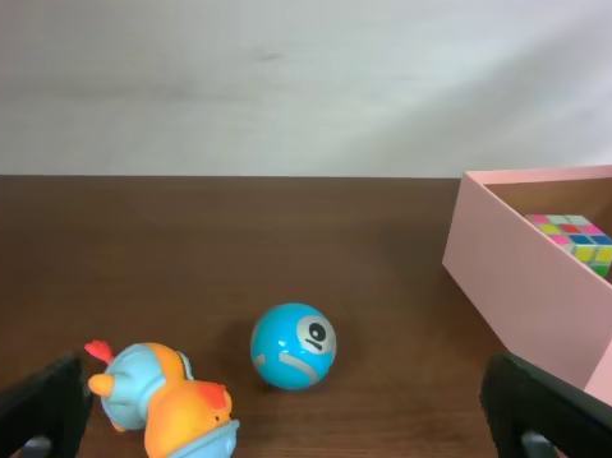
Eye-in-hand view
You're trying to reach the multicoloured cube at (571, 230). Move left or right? right
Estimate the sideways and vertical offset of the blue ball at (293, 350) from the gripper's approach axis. 0.1 inches to the right, 4.3 inches down
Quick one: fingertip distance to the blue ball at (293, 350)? about 6.7 inches
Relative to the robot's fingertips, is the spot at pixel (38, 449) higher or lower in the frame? lower
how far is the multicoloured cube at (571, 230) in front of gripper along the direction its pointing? about 10.4 inches
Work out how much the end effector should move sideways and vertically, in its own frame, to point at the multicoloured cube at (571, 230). 10.0 inches to the right, 3.6 inches down
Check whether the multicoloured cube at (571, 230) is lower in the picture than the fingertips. no
